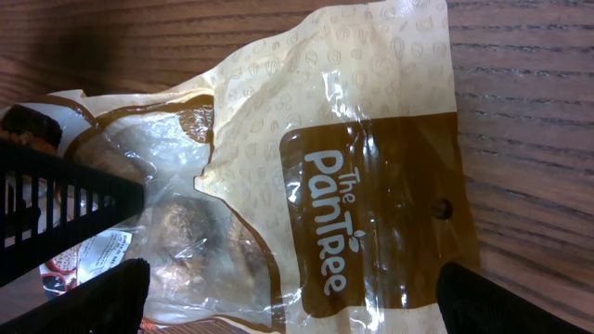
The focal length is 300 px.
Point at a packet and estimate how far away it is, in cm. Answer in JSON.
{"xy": [291, 153], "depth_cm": 11.6}
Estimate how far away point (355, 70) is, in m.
0.110
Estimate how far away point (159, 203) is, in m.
0.152
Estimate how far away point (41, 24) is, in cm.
19.9
